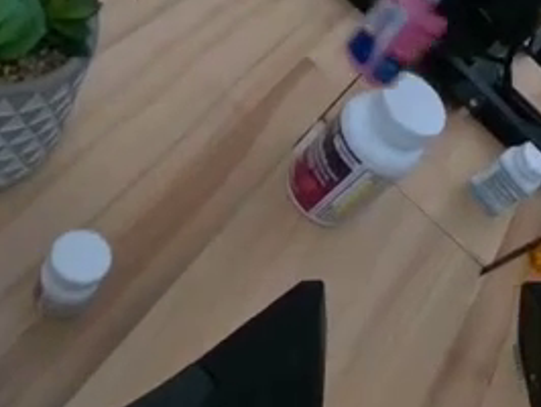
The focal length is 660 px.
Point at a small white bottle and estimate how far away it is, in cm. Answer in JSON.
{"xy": [74, 269], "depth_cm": 37.9}
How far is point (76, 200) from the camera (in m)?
0.47
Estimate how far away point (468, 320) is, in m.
0.62
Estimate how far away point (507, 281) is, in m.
0.68
